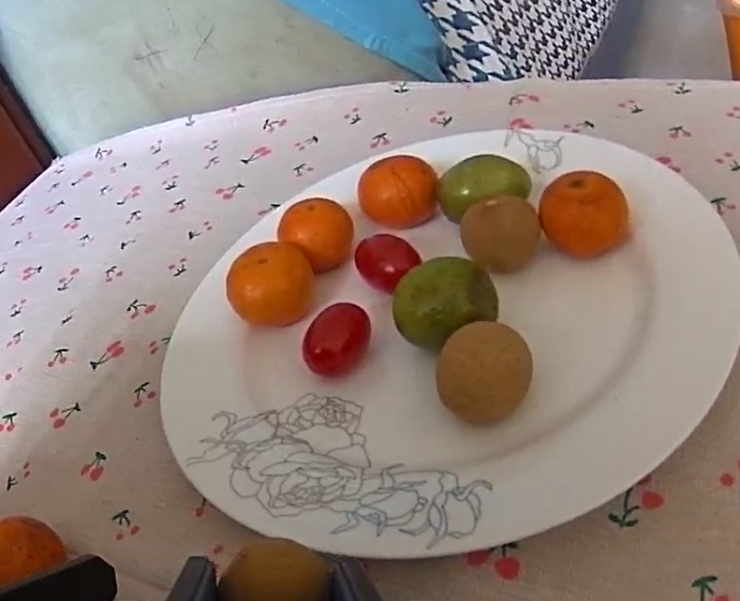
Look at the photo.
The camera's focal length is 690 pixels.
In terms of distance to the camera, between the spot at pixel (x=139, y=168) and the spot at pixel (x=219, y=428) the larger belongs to the spot at pixel (x=139, y=168).
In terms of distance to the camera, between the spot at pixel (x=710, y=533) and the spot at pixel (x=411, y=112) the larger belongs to the spot at pixel (x=411, y=112).
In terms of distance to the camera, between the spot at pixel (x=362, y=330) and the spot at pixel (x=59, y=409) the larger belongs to the spot at pixel (x=59, y=409).
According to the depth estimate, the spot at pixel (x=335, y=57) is 39.0 cm from the camera.
